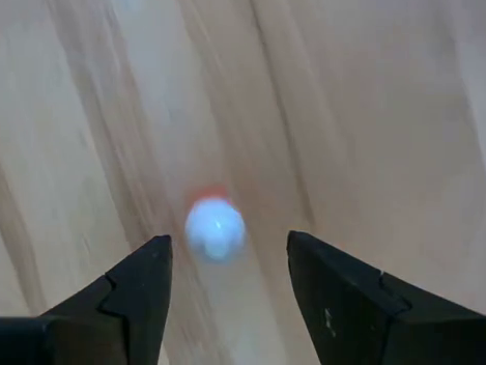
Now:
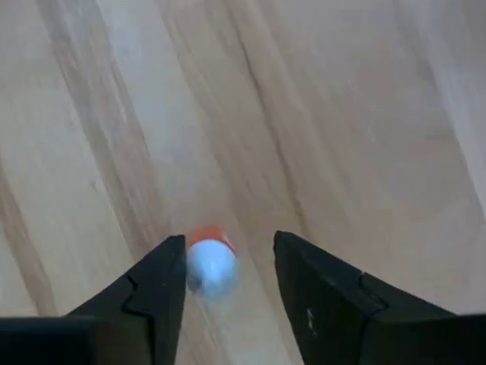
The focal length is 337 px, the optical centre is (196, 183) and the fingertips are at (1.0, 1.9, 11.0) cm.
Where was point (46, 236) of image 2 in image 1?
[28, 193]
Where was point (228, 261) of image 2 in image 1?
[234, 223]
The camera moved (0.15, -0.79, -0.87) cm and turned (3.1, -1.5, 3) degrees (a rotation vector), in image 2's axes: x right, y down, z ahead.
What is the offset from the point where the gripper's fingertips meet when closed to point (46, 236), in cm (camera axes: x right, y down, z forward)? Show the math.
In image 1: (28, 193)
Lens distortion: small, but the point shifts too little to triangulate reliably
Estimated depth ≈ 14.2 cm
Right of the camera = (x - centre x) × depth / focal length = (46 - 196) × 14.2 / 337 = -6.3 cm
Down from the camera = (y - centre y) × depth / focal length = (236 - 183) × 14.2 / 337 = 2.2 cm
Offset = (right, down, depth) - fingertips = (-6.3, 2.2, 14.2) - (1.0, 1.9, 11.0) = (-7.3, 0.3, 3.2) cm
Between the fingers? no
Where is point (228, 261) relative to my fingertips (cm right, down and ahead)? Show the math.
In image 1: (234, 223)
Lens distortion: small
With the camera's turn undone = (234, 223) rotated by (-3.1, 1.5, -3) degrees = (246, 239)
Disparity in y = 239 - 261 = -22 px
Pixels from centre = 239 - 183 = 56 px
Depth = (focal length × move down - pixels from centre × move ahead) / disparity = (337 × (-0.79) - 56 × (-0.87)) / (-22) = (-266.23 - (-48.72)) / (-22) = -217.51 / (-22) = 9.9 cm
Right of the camera = (x - centre x) × depth / focal length = (228 - 196) × 9.9 / 337 = 0.9 cm
Down from the camera = (y - centre y) × depth / focal length = (261 - 183) × 9.9 / 337 = 2.3 cm
Offset = (right, down, depth) - fingertips = (0.9, 2.3, 9.9) - (1.0, 1.9, 11.0) = (-0.1, 0.4, -1.1) cm
Between the fingers? yes
